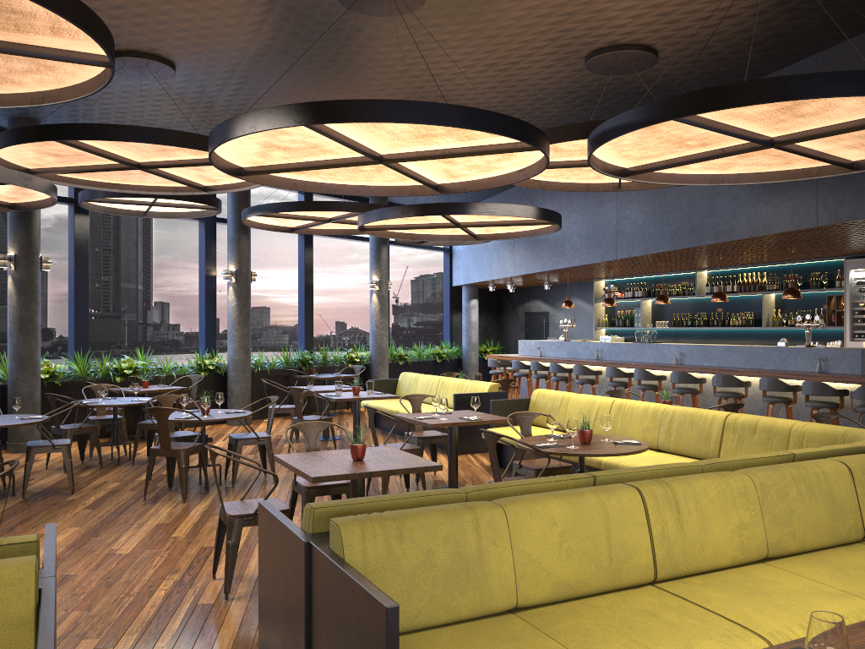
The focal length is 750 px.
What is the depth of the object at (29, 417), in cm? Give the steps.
Edges: (16, 416), (44, 417)
True size ≈ 27.6 cm
Size in pixels = √((44 - 16)² + (417 - 416)²) = 28 px
Depth = focal length · true size / size in pixels = 750 · 27.6 / 28 = 739.3 cm
